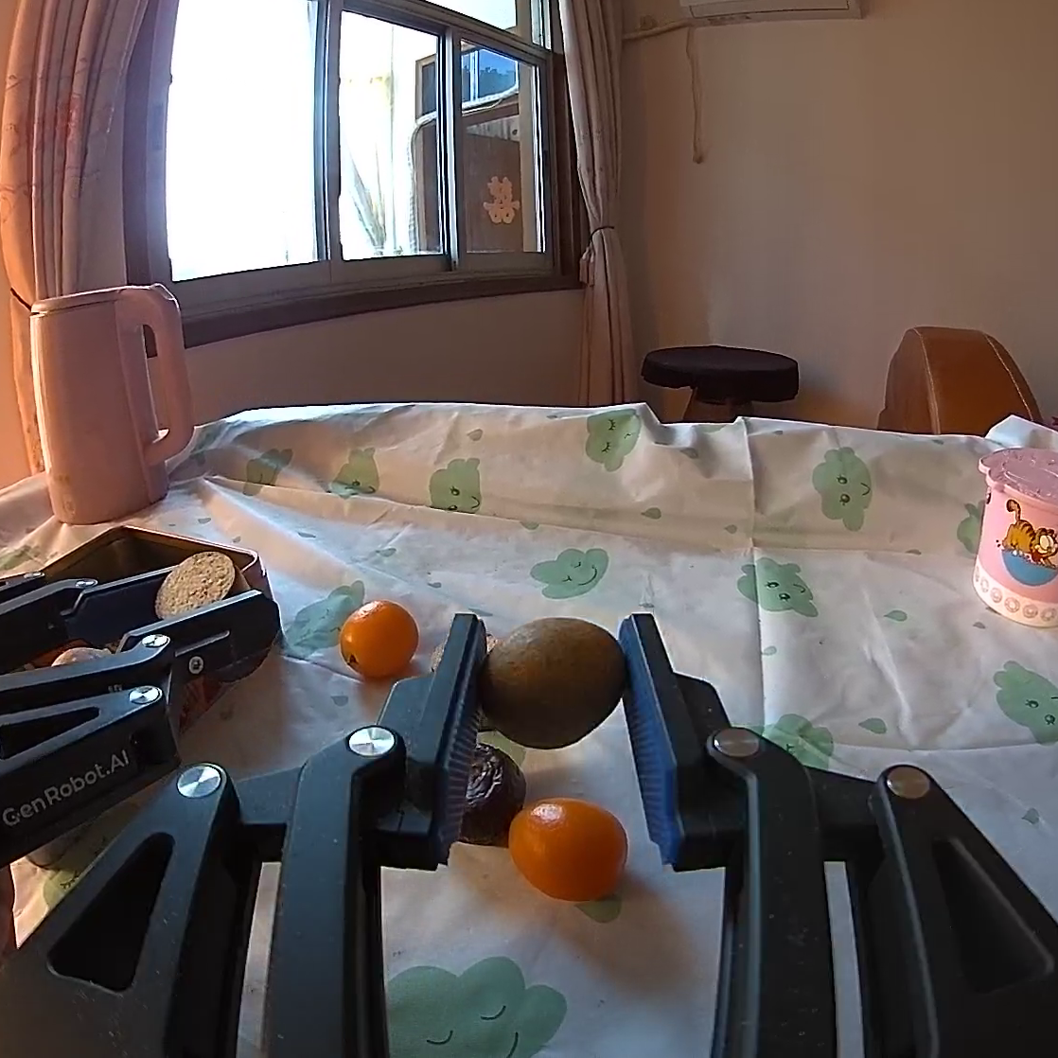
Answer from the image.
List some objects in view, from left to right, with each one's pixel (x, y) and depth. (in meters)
- pink electric kettle: [113, 394]; 0.422 m
- orange tangerine: [379, 640]; 0.253 m
- orange tangerine: [571, 850]; 0.145 m
- black round stool: [724, 382]; 1.969 m
- brown leather chair: [940, 379]; 1.062 m

